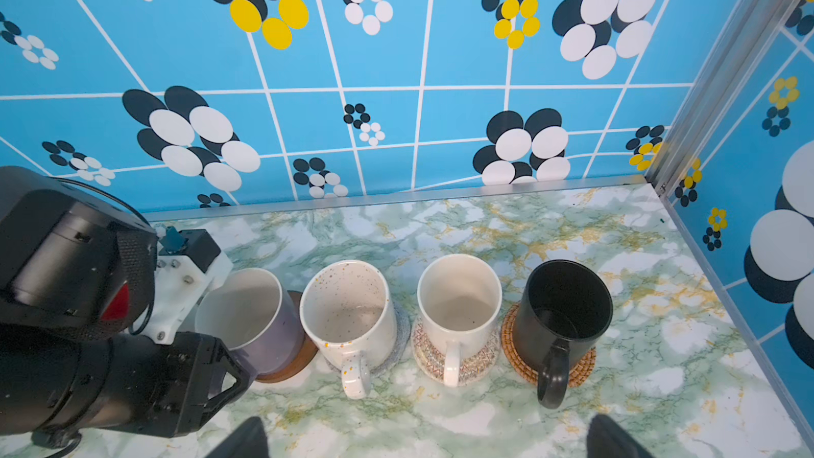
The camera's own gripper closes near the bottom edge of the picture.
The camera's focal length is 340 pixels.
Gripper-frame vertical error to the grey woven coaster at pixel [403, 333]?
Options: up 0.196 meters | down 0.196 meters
down 0.196 meters

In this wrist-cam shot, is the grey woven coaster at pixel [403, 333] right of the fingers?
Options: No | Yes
No

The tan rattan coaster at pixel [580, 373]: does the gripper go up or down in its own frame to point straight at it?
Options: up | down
down

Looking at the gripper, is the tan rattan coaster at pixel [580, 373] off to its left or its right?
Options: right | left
right

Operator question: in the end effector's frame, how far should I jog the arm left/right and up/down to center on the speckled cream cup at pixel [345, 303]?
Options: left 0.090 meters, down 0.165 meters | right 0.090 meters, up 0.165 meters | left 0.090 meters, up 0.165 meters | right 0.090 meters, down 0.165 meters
left 0.090 meters, down 0.165 meters

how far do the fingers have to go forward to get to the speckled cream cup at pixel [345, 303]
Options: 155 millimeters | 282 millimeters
282 millimeters

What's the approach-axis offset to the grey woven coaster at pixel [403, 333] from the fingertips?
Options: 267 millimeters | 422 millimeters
267 millimeters

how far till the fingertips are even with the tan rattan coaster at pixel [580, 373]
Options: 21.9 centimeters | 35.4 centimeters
21.9 centimeters

